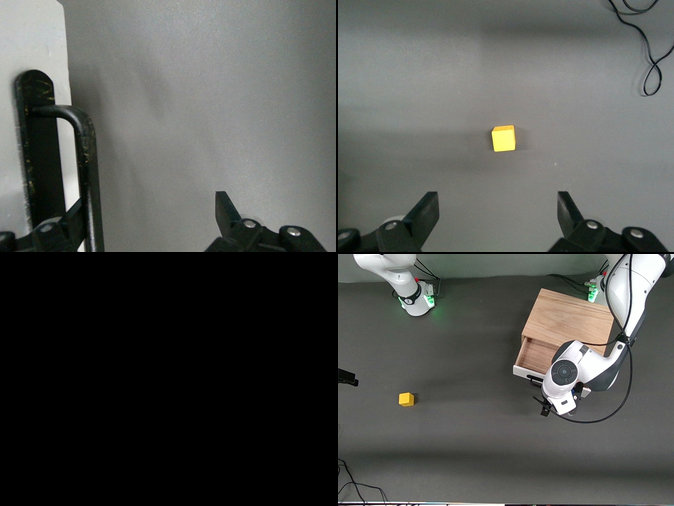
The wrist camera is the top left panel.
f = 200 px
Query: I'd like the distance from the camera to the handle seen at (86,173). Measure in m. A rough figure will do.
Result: Depth: 0.12 metres.
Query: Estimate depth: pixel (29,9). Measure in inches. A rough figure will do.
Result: Roughly 5 inches from the viewpoint.
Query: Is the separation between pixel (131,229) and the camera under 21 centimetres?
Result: no
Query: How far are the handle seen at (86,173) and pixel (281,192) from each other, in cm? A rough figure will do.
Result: I get 27 centimetres.
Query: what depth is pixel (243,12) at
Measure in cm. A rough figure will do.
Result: Depth: 25 centimetres.
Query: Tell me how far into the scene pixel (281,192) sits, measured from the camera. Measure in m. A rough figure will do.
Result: 0.29 metres or so.
